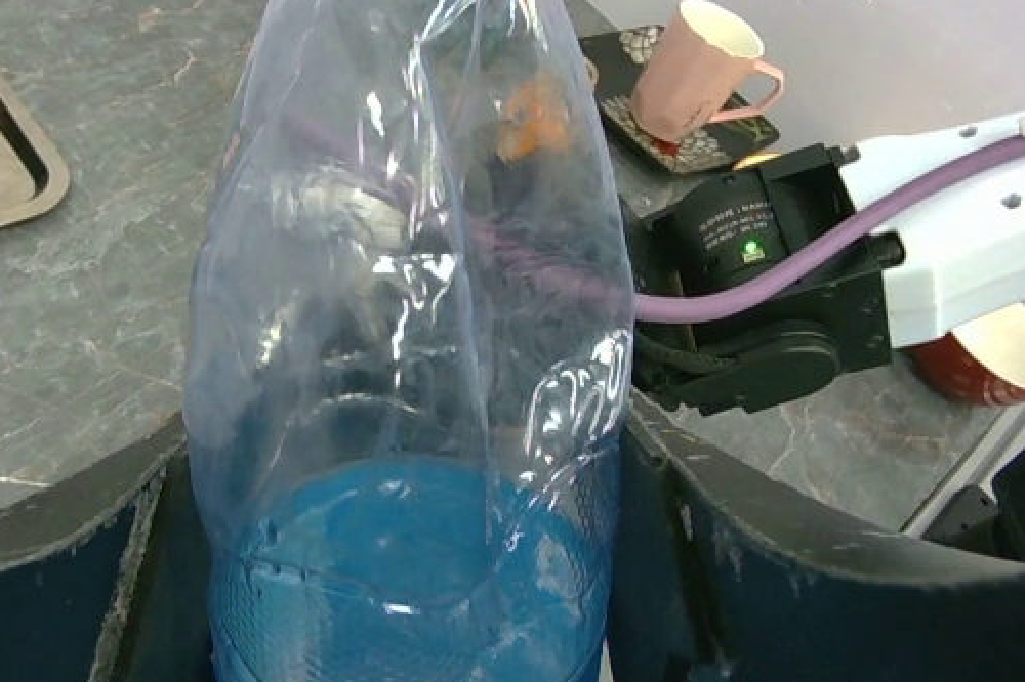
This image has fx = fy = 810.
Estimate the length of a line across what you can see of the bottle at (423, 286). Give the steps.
Real size ≈ 5.4 cm
Edges: (193, 286), (632, 286)
Size in pixels = 632 − 193 = 439 px
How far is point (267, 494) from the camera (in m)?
0.090
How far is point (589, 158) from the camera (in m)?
0.095
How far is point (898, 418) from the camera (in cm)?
63.9
